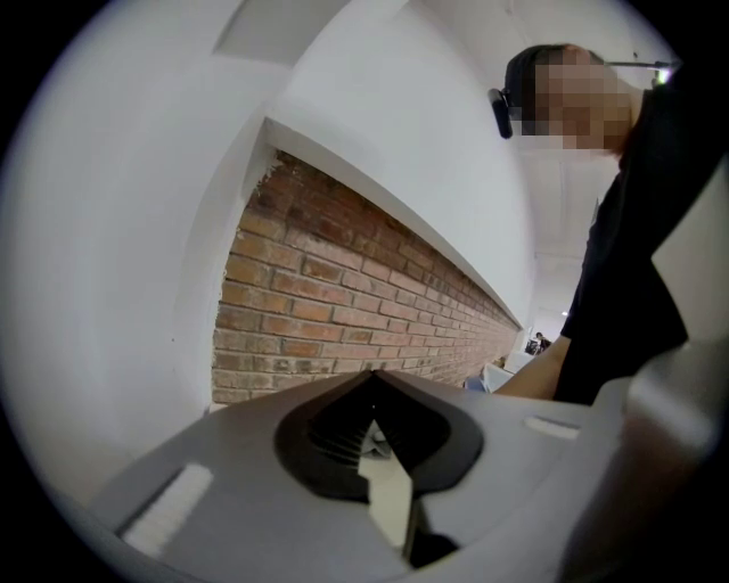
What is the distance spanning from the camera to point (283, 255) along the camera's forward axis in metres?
0.40

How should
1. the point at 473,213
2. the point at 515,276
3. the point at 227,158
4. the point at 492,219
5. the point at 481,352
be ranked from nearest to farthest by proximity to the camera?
the point at 227,158, the point at 473,213, the point at 492,219, the point at 515,276, the point at 481,352

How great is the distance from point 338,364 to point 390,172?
1.912ft

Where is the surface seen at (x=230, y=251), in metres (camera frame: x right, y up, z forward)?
(-0.308, 0.092, 0.330)

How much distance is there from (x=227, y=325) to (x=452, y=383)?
1.51 metres

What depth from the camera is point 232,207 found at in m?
0.29

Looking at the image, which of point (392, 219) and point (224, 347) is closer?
point (224, 347)

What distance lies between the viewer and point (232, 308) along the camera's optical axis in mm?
352

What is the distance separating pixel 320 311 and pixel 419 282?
1.428ft

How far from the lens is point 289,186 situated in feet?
1.22

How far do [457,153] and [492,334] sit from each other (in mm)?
1870

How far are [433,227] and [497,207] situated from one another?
0.70m

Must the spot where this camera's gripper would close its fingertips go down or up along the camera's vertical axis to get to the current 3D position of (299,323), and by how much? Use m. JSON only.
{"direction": "down", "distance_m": 0.038}

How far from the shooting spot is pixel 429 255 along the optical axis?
716 mm

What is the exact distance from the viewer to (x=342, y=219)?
46.8cm

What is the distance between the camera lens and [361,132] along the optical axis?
0.957 feet

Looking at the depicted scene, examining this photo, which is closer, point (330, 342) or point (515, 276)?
point (330, 342)

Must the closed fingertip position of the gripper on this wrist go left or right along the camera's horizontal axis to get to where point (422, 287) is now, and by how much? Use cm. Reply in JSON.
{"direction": "right", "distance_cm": 24.0}

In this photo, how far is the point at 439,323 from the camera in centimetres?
86.8

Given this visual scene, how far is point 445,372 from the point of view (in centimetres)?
106.6

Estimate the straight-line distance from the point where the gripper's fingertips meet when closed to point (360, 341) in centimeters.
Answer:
49.2

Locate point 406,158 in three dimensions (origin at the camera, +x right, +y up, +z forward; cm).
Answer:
(10.4, 33.7, 36.8)

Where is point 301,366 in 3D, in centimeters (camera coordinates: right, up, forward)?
(-19.2, -22.6, 47.6)

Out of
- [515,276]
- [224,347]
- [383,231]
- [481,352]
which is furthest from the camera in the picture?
[481,352]

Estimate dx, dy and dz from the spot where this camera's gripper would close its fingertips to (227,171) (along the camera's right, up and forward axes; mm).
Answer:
(-230, 247, 89)

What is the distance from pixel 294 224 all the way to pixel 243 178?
0.16 m
